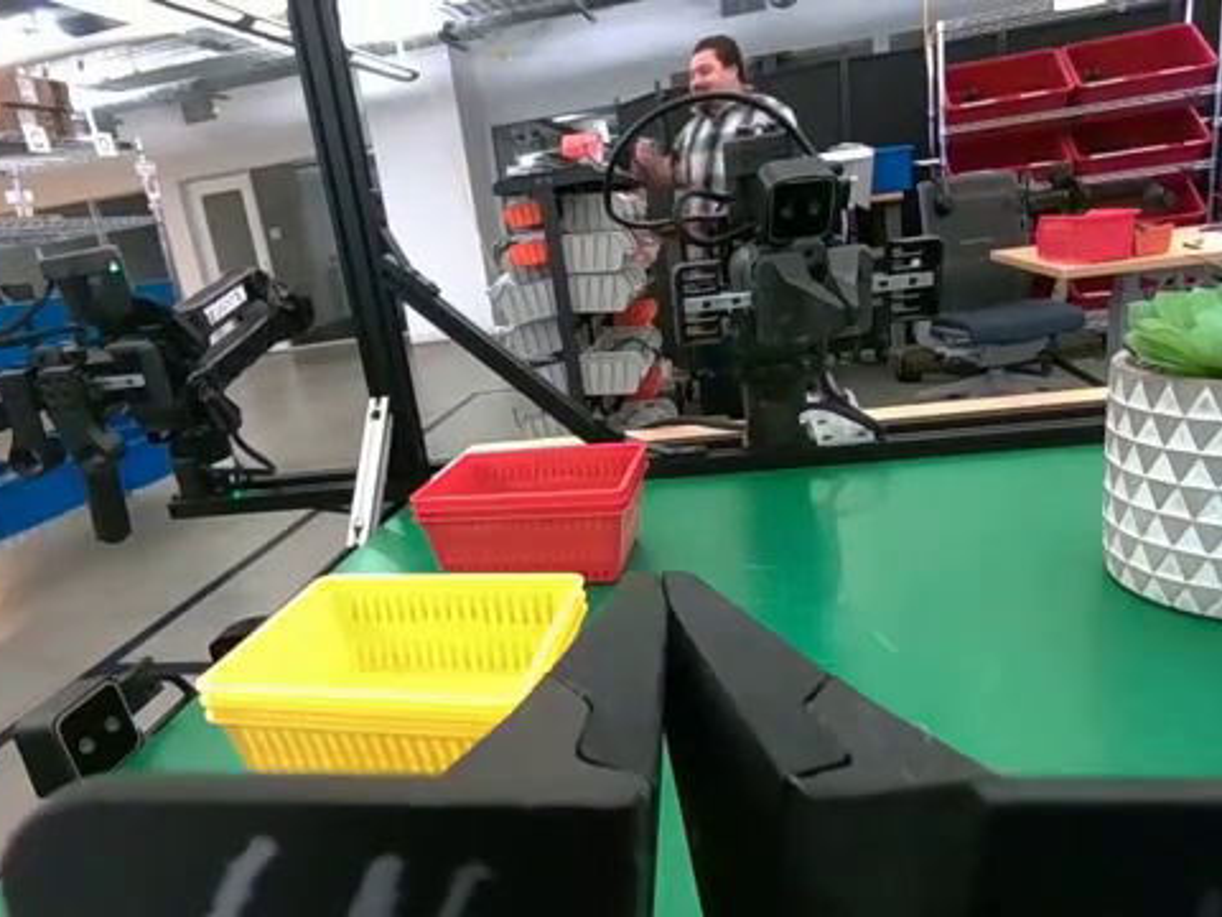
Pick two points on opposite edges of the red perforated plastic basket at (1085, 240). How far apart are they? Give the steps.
Actual span ≈ 24.4 cm
Opposite edges: (1037, 235), (1134, 235)
Span in the image = 1134 - 1037 = 97 px
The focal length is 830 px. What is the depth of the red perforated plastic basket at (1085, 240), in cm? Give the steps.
Distance from the camera = focal length · actual span / span in the image = 830 · 24.4 / 97 = 208.8 cm
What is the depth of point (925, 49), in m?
3.67
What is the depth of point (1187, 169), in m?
3.36
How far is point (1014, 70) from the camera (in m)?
3.55
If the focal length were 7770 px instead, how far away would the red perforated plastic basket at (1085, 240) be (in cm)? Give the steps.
Distance from the camera = focal length · actual span / span in the image = 7770 · 24.4 / 97 = 1954.5 cm
